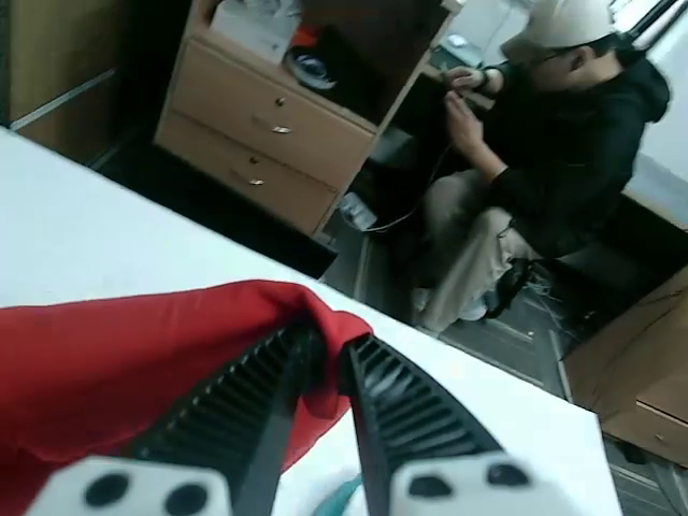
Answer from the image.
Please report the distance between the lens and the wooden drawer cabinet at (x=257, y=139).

4.1 feet

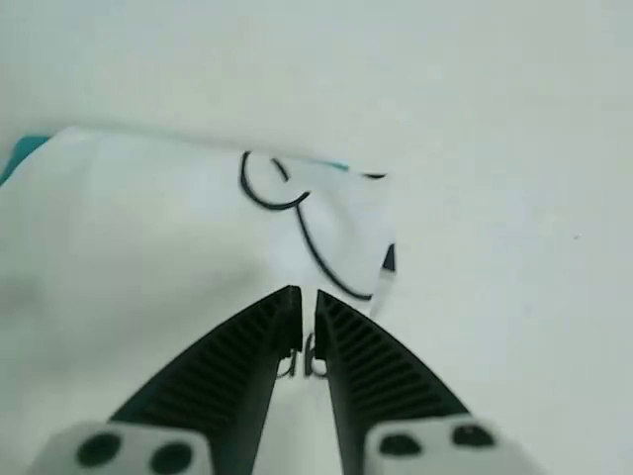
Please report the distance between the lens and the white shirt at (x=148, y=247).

0.6 feet

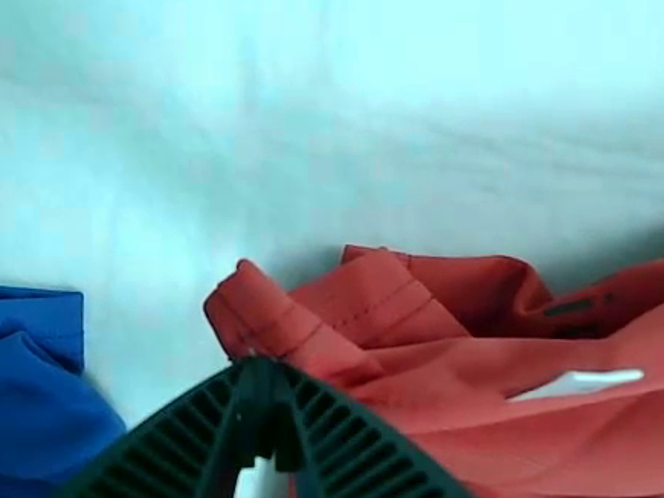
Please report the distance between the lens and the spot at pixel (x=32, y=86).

0.6 feet

